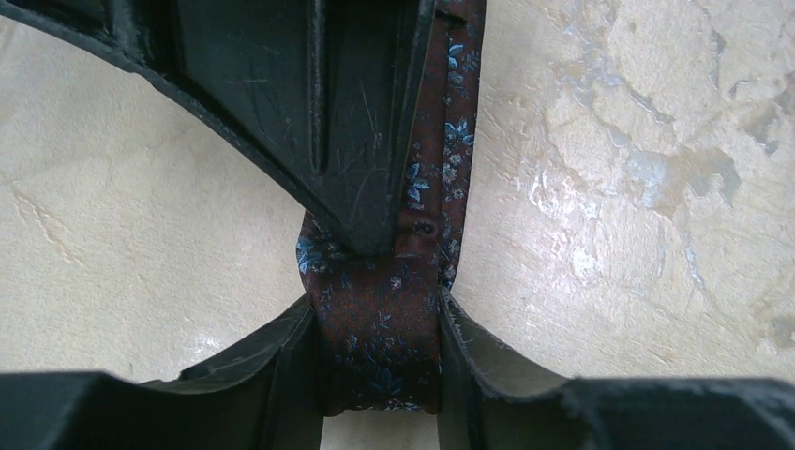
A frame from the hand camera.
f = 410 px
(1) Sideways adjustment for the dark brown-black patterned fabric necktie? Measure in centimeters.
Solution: 0.1 cm left.
